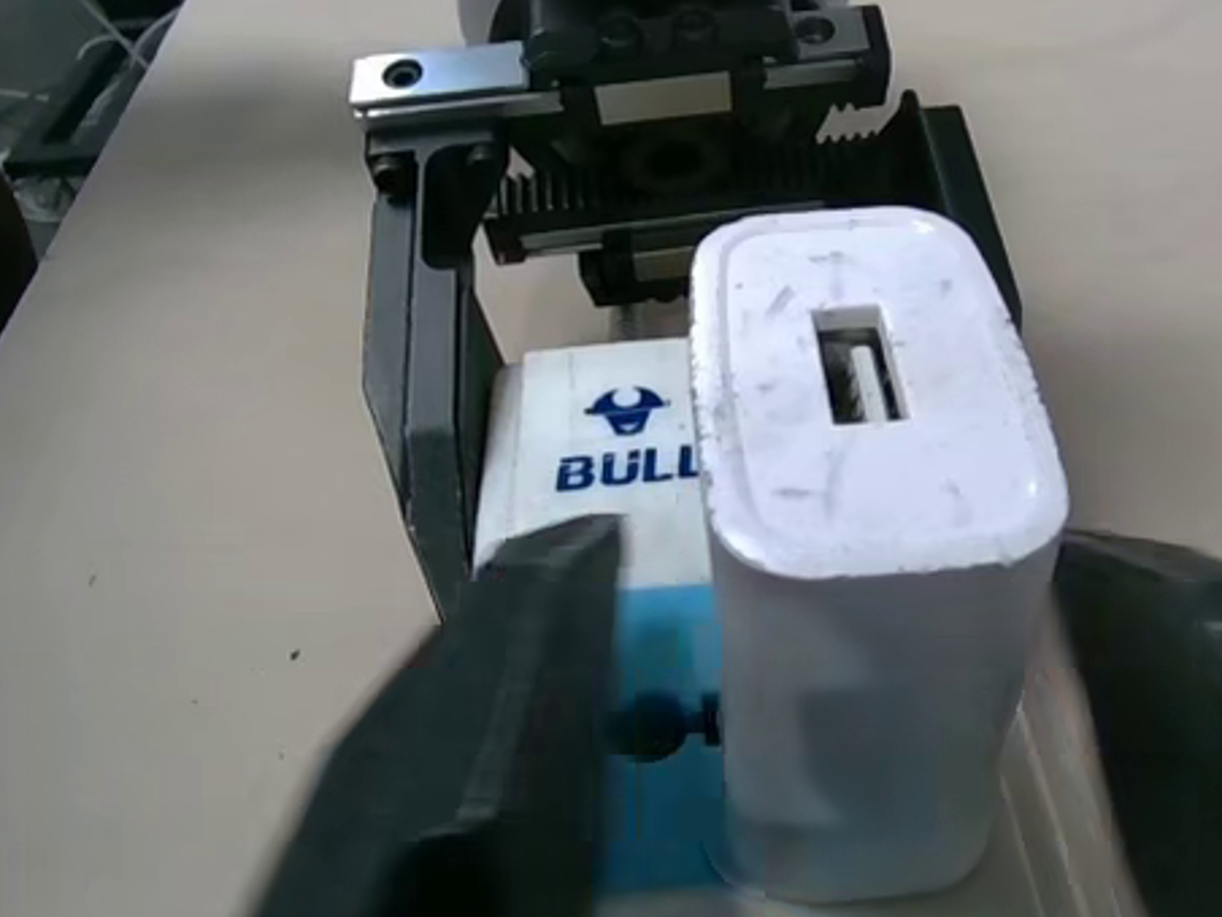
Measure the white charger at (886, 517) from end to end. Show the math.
Actual span ~ 6.7 cm
Edge pixels: (863, 210), (915, 892)
Span in pixels = sqrt((915 - 863)**2 + (892 - 210)**2) = 684 px
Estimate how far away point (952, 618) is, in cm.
8.3
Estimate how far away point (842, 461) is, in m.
0.086
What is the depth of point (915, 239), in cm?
10.5
